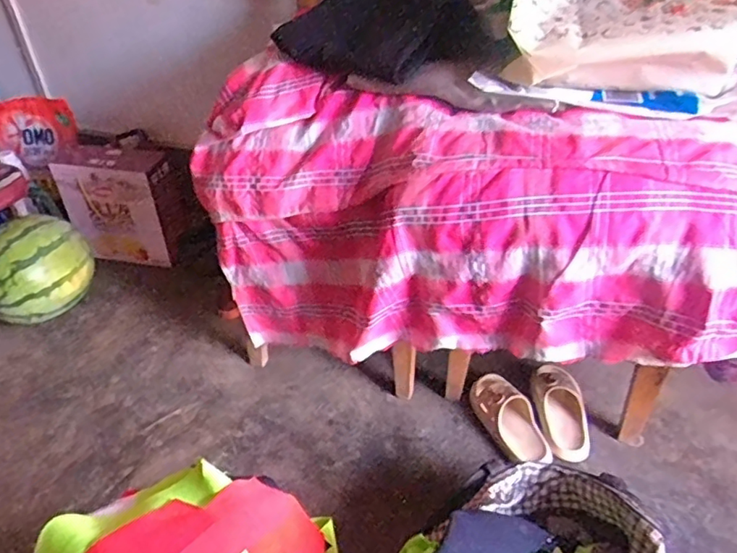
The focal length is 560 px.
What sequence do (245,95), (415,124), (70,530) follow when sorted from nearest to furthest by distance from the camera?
(70,530), (415,124), (245,95)

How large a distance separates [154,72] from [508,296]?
4.059 feet

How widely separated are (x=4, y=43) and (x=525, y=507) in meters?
1.78

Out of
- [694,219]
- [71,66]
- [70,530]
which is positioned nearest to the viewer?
[70,530]

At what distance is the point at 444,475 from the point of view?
1086 millimetres

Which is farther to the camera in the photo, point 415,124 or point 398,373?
point 398,373

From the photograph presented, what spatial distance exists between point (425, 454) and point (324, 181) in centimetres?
57.5

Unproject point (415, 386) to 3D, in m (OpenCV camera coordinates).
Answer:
(0.100, 0.235, 1.221)

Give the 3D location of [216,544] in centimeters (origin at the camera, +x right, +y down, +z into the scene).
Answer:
(-13.3, 23.1, 49.6)

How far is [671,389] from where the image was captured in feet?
3.91

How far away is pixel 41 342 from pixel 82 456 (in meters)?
0.36

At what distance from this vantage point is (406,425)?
1.17 metres

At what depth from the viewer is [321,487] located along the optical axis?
1068 mm

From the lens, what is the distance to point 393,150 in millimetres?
857

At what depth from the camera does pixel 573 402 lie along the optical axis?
1147 mm

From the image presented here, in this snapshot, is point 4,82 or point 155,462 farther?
point 4,82

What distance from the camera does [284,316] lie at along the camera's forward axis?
3.680 feet

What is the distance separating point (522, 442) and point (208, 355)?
28.35 inches

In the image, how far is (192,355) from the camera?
1321mm

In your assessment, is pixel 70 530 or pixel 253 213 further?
pixel 253 213

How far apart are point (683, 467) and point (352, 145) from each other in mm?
860

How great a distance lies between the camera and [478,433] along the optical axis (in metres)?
1.14

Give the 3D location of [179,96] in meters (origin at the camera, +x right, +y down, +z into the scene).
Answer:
(-0.550, -0.523, 1.572)
